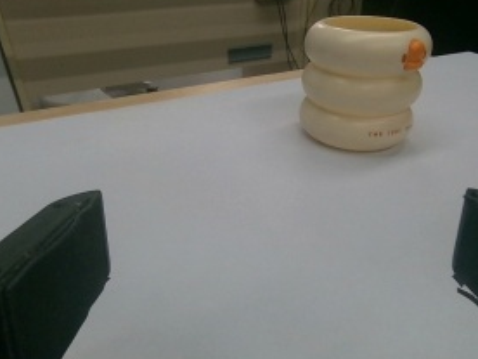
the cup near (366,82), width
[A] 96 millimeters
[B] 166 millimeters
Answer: A
